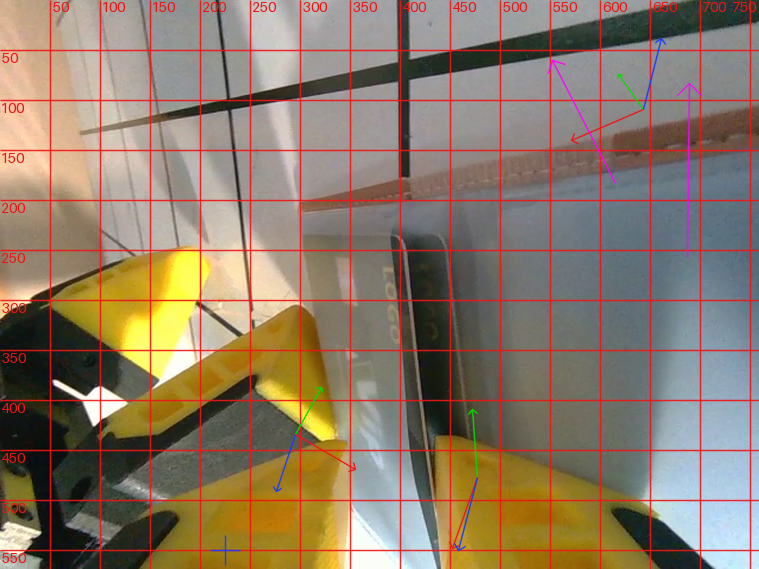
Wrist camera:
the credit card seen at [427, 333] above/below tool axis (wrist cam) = up 2.3 cm
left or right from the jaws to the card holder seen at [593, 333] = right
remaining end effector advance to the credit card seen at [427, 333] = 1.1 cm
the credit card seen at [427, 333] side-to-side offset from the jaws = right 0.7 cm
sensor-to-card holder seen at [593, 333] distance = 6.9 cm
